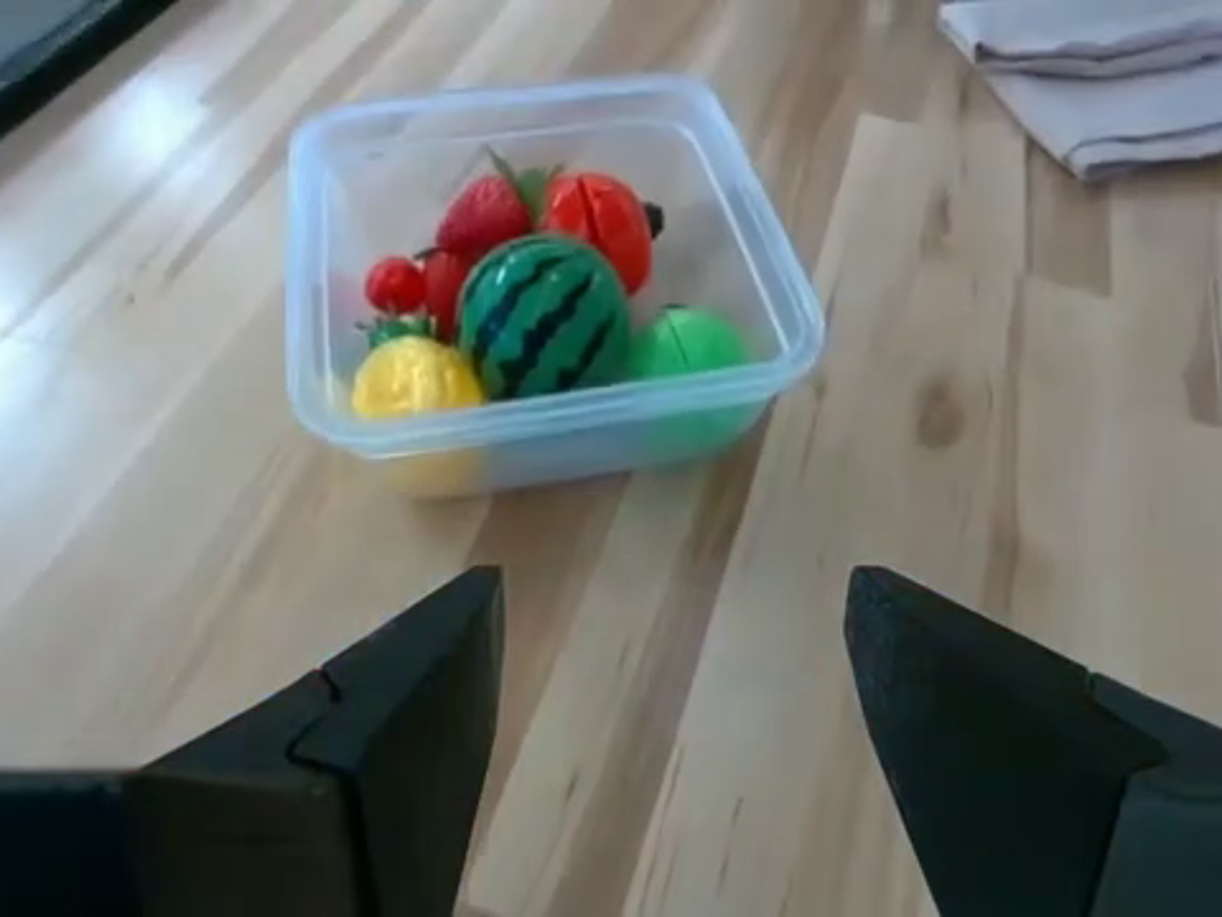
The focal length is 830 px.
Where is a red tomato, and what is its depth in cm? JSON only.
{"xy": [591, 205], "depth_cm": 32.1}
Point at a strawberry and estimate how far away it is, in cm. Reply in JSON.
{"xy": [495, 207], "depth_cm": 32.6}
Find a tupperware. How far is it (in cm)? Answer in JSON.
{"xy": [388, 156], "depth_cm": 34.4}
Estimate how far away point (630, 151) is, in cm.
35.4
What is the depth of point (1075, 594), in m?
0.29
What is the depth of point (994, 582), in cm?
29.3
